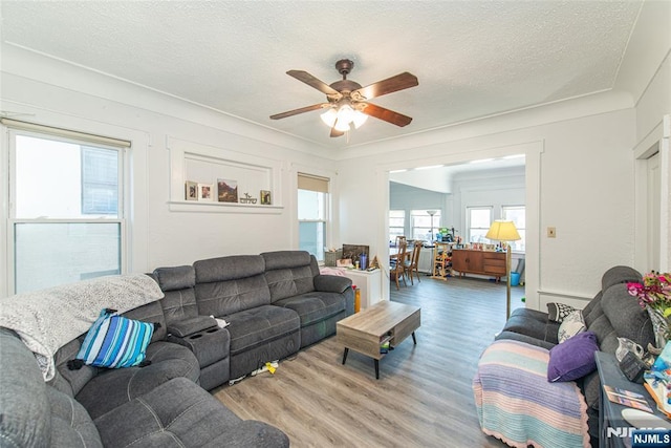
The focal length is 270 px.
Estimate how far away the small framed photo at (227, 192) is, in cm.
348.1
